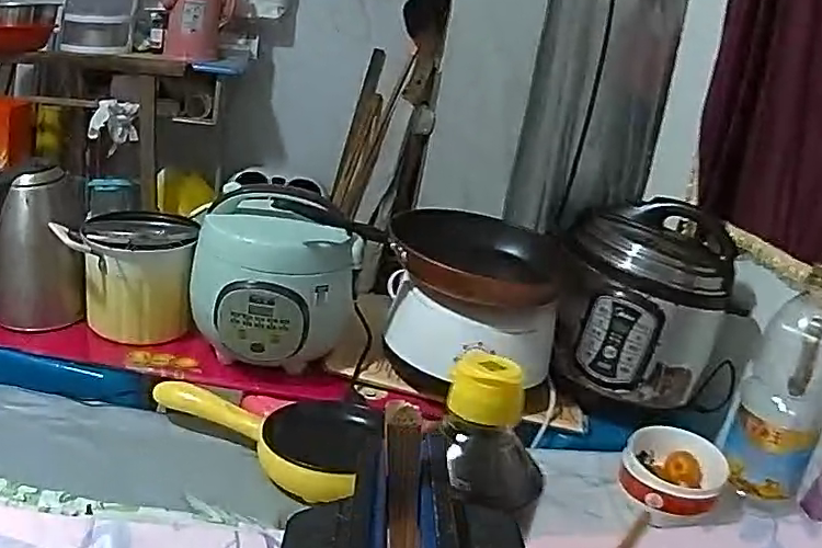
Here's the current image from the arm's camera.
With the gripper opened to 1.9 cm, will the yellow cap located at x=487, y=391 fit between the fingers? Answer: nope
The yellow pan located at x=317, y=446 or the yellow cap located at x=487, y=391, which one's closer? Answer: the yellow cap
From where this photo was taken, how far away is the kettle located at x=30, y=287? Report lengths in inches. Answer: approx. 32.2 in
